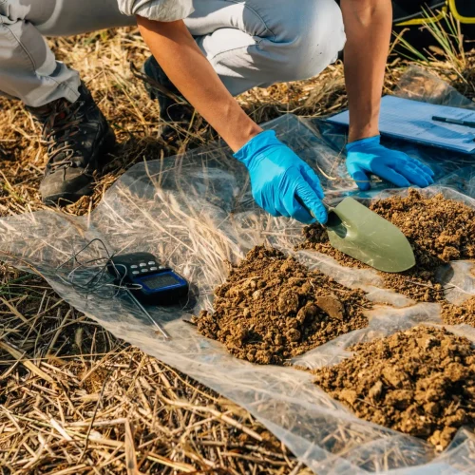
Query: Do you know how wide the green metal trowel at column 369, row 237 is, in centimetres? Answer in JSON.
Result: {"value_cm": 7.7}
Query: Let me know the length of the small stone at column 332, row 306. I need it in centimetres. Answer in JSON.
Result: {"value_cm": 4.8}
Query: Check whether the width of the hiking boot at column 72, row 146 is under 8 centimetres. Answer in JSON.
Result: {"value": false}
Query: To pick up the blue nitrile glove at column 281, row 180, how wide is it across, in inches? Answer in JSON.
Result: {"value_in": 4.0}
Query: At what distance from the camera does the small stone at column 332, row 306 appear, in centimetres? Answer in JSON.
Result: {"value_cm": 142.6}
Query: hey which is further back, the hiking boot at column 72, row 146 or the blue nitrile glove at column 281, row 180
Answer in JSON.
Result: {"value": "hiking boot"}
